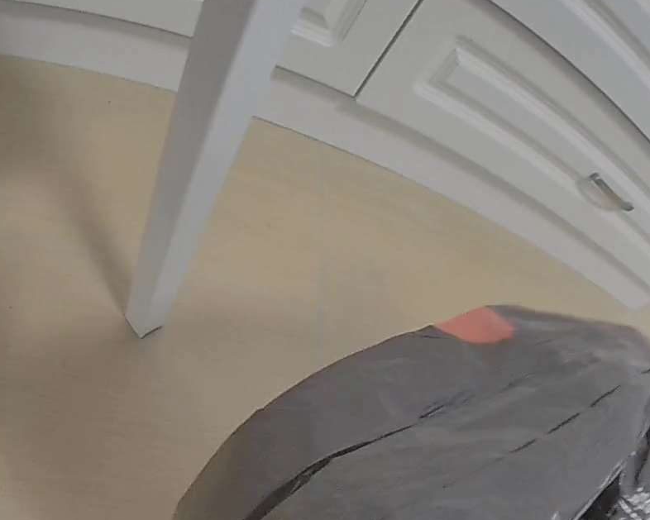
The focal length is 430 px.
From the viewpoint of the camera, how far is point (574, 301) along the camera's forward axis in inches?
29.77

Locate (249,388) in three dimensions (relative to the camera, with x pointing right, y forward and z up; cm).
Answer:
(-6.4, 36.0, -11.1)

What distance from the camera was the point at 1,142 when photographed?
370mm

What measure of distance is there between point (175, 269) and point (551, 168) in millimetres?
557

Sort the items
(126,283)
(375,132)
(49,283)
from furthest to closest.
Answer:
1. (375,132)
2. (126,283)
3. (49,283)

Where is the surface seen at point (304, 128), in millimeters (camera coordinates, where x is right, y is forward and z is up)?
(-22, 582, 174)

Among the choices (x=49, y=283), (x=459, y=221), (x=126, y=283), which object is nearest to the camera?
(x=49, y=283)

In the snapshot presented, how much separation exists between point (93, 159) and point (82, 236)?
0.102 meters

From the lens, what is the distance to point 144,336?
33.5cm

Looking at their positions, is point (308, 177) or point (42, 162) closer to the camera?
point (42, 162)

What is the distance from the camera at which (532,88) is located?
51.3 centimetres

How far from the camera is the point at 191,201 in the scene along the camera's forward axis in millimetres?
211

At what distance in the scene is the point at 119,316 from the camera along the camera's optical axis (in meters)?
0.335

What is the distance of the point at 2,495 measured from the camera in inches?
8.37

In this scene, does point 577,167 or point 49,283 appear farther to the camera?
point 577,167

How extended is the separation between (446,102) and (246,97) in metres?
0.427

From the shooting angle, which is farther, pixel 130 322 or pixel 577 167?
pixel 577 167

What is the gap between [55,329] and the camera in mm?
301

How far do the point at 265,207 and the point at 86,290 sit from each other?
22.1 cm

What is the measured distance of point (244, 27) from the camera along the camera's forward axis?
0.143 meters

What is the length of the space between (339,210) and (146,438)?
1.166 feet

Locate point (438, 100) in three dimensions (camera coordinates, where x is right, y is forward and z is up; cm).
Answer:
(14.0, 53.6, 19.4)

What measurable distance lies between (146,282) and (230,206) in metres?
0.203
